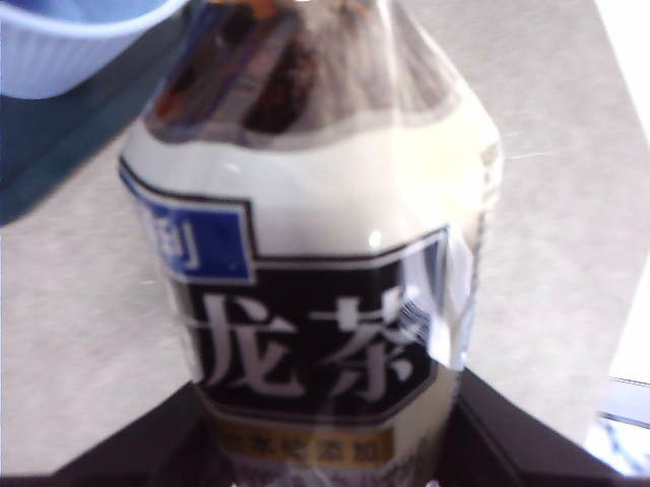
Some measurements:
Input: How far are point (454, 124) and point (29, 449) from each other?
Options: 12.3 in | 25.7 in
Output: 12.3 in
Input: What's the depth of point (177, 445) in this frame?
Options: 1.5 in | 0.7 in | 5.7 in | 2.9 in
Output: 2.9 in
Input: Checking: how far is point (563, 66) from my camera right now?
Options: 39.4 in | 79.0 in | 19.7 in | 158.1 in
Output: 19.7 in
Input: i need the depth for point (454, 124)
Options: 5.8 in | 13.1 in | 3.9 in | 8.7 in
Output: 13.1 in
